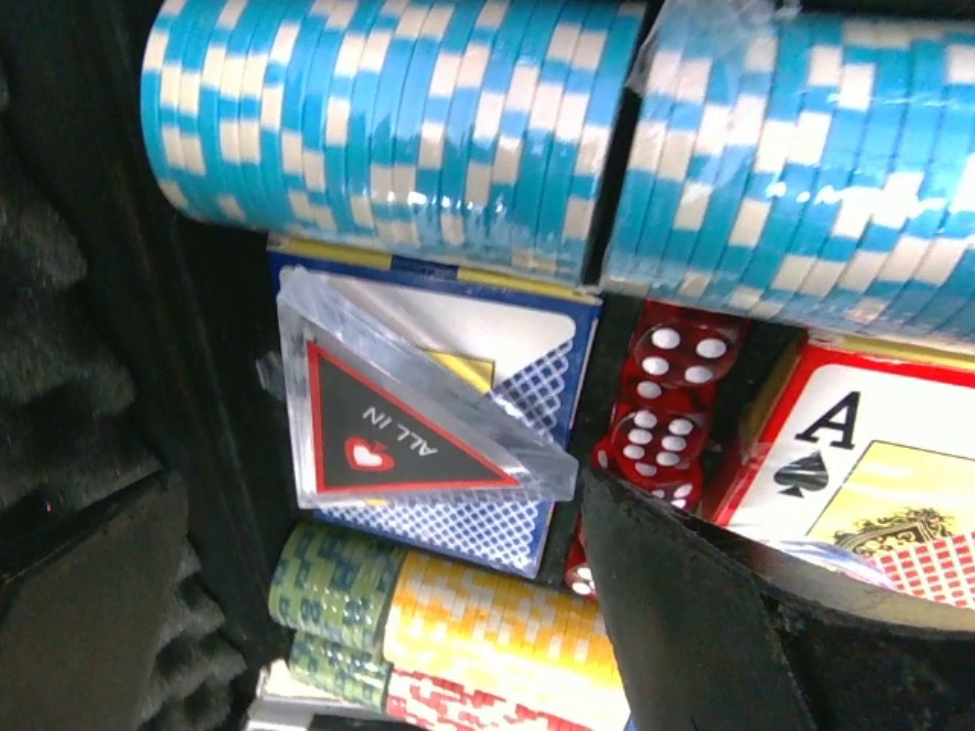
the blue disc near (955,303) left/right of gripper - right
